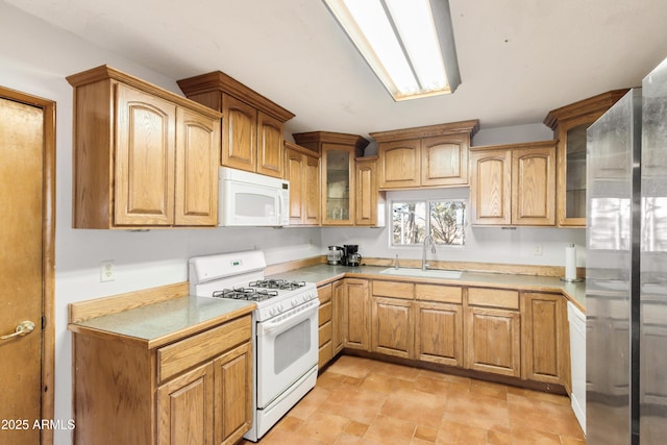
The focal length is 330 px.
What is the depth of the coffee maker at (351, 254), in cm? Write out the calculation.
Opposite edges: (351, 244), (351, 266)
Real size ≈ 25.9 cm
Size in pixels = 266 - 244 = 22 px
Depth = focal length * real size / size in pixels = 330 * 25.9 / 22 = 388.5 cm
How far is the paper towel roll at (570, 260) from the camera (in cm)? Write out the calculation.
Opposite edges: (570, 244), (570, 281)
Real size ≈ 32.7 cm
Size in pixels = 281 - 244 = 37 px
Depth = focal length * real size / size in pixels = 330 * 32.7 / 37 = 291.6 cm
